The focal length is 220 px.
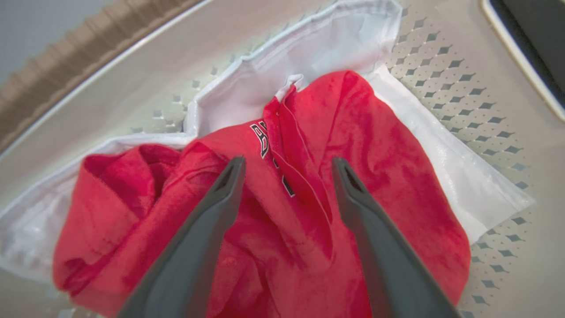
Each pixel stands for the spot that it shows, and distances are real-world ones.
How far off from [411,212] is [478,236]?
0.063m

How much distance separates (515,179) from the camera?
0.155m

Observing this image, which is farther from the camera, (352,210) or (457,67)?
(457,67)

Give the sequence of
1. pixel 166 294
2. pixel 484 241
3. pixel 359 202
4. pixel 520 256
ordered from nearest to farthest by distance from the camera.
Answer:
pixel 166 294 < pixel 359 202 < pixel 520 256 < pixel 484 241

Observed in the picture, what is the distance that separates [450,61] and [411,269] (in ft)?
0.514

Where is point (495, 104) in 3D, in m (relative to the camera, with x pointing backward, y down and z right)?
(-0.144, -0.033, 0.148)

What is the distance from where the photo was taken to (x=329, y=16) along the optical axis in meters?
0.133

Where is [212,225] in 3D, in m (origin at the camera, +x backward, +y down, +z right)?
(-0.073, 0.025, -0.024)

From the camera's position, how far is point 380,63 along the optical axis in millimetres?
178

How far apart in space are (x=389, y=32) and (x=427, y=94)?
0.067m

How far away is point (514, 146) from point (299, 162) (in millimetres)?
156

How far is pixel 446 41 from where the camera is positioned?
14.2cm

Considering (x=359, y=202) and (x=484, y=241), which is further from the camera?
(x=484, y=241)

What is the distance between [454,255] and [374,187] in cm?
7.2

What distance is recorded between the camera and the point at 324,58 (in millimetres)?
163

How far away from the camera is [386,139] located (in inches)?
6.79

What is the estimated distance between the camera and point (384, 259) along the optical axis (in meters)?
0.065

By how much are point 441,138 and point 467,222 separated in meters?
0.072

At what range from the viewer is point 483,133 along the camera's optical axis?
0.162m

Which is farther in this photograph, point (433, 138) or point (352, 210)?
point (433, 138)

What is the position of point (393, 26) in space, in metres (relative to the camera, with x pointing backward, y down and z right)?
(-0.147, -0.087, 0.077)

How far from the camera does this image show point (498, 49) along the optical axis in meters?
0.124

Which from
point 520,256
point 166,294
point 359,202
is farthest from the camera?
point 520,256
